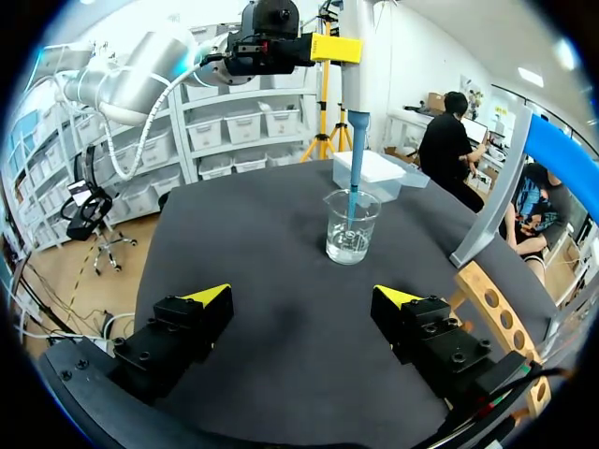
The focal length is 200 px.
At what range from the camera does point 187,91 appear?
3.536ft

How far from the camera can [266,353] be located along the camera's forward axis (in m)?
0.163

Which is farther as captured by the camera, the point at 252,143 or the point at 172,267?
the point at 252,143

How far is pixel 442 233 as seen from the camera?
299mm

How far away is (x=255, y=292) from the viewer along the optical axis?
0.729ft

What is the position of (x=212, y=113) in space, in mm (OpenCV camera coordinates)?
(-843, -980, 1522)

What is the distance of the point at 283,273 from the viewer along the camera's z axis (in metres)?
0.246

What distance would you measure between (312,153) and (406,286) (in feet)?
5.758

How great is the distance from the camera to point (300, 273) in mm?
246

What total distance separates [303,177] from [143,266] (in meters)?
1.452

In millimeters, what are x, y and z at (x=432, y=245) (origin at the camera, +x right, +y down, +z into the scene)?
(216, 45, 276)

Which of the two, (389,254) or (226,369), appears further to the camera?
(389,254)

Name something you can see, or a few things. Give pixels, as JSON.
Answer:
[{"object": "wooden rack", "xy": [495, 313]}]

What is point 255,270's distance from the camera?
0.248 meters

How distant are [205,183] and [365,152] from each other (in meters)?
0.392

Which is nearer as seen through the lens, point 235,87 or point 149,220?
point 235,87

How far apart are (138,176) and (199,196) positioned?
1.905 meters

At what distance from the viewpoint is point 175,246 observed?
0.276 metres
